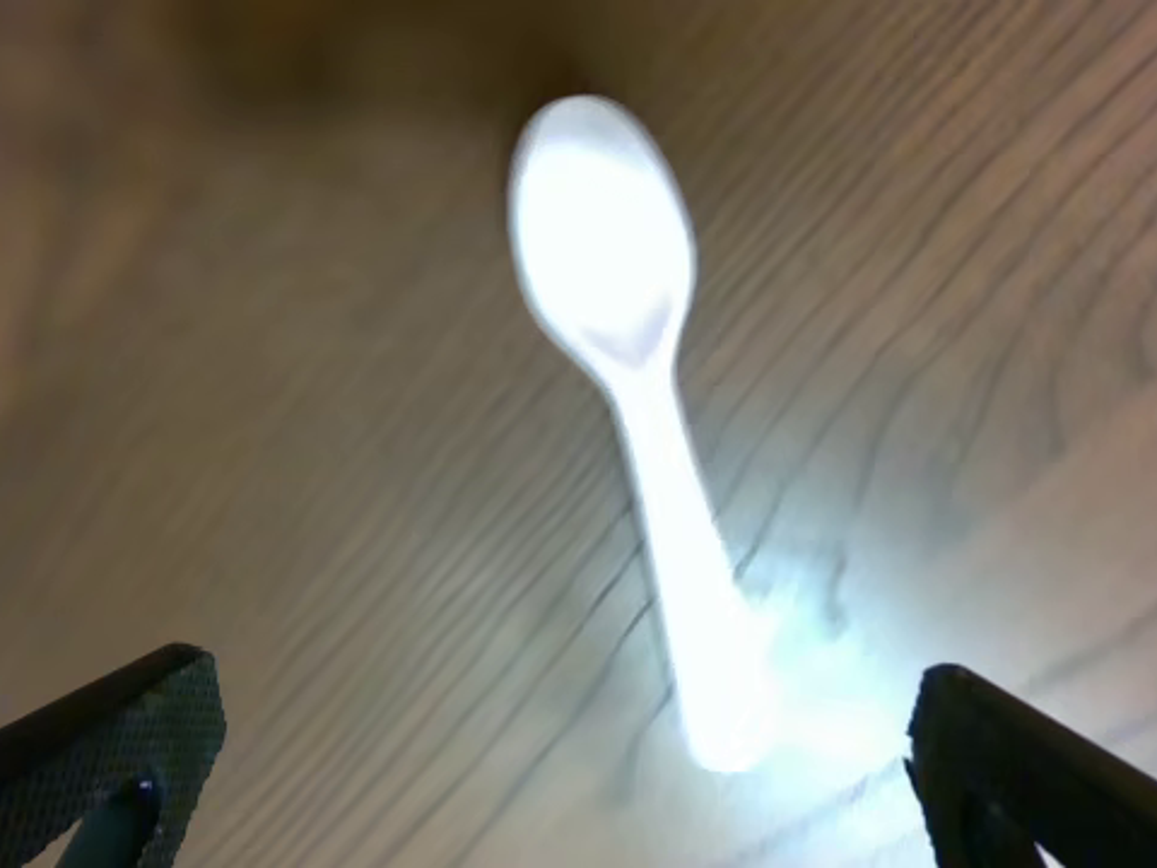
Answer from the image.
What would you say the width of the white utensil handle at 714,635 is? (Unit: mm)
The white utensil handle at 714,635: about 18 mm.
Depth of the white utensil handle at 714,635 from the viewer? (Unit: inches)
Looks like 7.5 in.
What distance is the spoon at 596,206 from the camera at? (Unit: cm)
Estimated at 15.6 cm.
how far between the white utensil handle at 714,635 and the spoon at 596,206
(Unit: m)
Looks like 0.105 m.
